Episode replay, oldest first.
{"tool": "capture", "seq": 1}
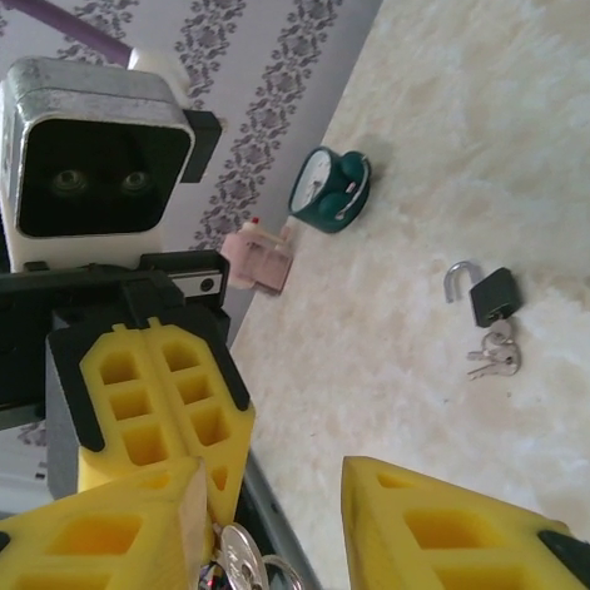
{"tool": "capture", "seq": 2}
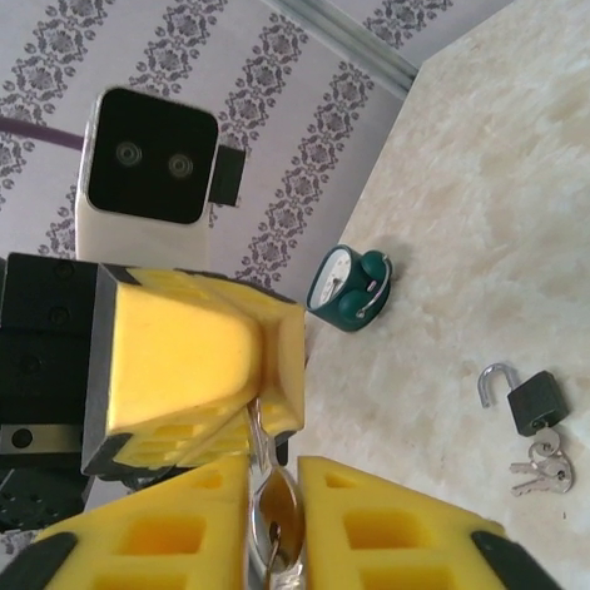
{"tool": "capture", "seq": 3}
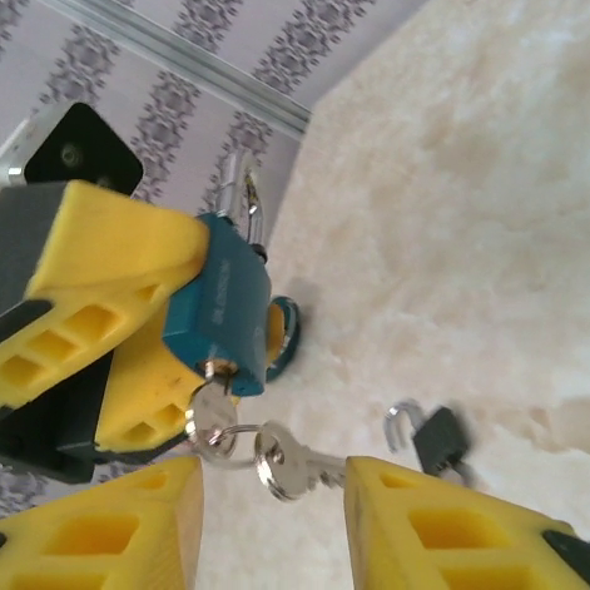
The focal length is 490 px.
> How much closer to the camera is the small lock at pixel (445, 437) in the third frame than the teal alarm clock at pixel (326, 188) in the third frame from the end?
243 mm
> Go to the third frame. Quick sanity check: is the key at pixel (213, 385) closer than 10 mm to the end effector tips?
no
